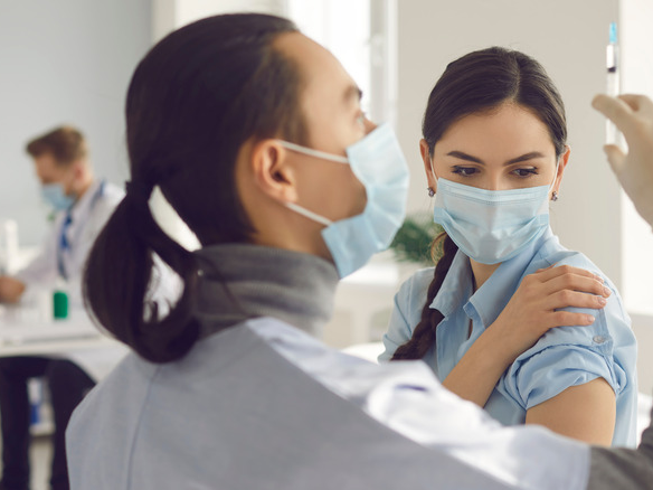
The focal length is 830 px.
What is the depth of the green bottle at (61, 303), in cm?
332.2
